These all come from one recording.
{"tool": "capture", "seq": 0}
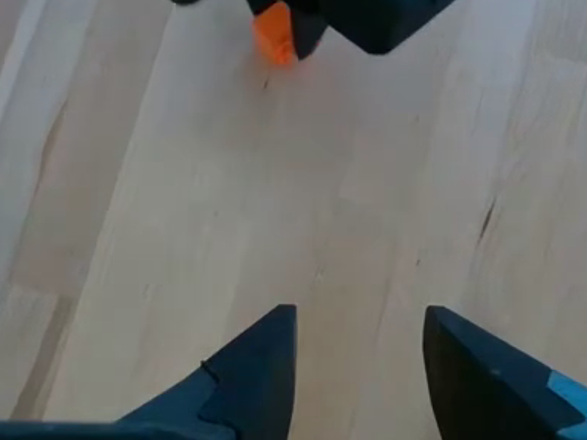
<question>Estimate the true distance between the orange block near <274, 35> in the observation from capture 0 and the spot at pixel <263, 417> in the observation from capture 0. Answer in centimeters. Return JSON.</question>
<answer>{"value_cm": 28.5}</answer>
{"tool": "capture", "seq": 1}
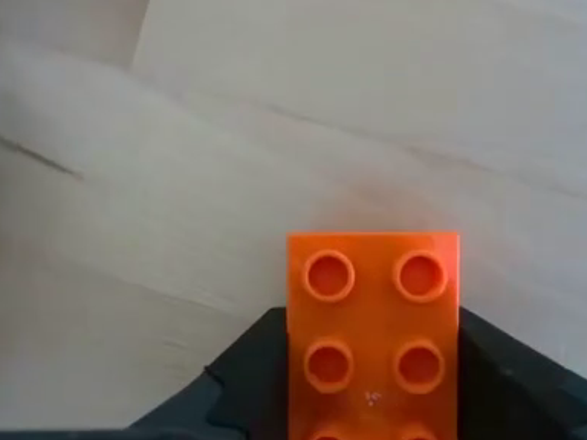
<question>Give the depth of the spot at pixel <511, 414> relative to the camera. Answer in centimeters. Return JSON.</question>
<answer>{"value_cm": 6.5}</answer>
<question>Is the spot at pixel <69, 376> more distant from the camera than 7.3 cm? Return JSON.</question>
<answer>{"value": true}</answer>
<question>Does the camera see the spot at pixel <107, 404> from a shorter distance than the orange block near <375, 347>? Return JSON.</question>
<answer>{"value": false}</answer>
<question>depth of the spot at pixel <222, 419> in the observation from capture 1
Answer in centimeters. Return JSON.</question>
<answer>{"value_cm": 6.0}</answer>
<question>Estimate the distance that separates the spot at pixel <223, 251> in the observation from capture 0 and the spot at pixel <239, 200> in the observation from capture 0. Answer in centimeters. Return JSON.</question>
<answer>{"value_cm": 3.4}</answer>
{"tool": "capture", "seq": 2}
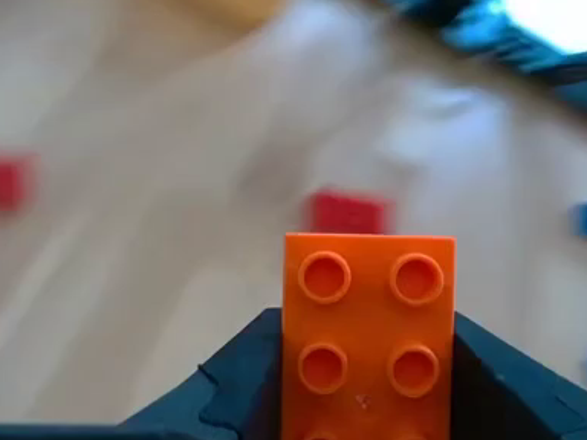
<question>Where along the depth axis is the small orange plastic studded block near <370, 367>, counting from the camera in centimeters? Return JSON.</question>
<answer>{"value_cm": 8.6}</answer>
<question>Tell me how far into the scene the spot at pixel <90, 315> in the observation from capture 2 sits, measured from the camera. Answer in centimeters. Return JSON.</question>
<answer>{"value_cm": 32.3}</answer>
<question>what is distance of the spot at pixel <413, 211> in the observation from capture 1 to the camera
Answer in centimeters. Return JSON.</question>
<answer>{"value_cm": 10.1}</answer>
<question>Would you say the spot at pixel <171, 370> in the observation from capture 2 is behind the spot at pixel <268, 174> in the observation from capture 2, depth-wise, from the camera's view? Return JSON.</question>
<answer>{"value": false}</answer>
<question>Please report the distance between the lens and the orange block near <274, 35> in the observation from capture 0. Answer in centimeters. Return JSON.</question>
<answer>{"value_cm": 31.8}</answer>
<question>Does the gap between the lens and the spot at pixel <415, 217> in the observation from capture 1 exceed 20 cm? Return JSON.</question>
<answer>{"value": false}</answer>
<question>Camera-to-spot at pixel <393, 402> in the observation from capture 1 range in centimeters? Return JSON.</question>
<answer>{"value_cm": 8.4}</answer>
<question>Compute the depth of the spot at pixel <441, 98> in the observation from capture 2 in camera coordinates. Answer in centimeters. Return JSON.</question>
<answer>{"value_cm": 51.8}</answer>
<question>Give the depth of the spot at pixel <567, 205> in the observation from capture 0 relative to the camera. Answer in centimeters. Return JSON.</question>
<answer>{"value_cm": 32.5}</answer>
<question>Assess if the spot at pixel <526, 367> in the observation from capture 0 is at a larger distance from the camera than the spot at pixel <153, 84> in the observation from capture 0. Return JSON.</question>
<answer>{"value": false}</answer>
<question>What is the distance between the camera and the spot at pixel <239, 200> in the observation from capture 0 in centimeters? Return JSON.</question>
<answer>{"value_cm": 32.6}</answer>
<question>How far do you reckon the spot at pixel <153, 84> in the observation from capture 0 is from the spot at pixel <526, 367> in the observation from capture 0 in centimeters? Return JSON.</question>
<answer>{"value_cm": 31.2}</answer>
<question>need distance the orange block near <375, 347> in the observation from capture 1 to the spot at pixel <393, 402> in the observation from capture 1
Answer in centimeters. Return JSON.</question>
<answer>{"value_cm": 1.0}</answer>
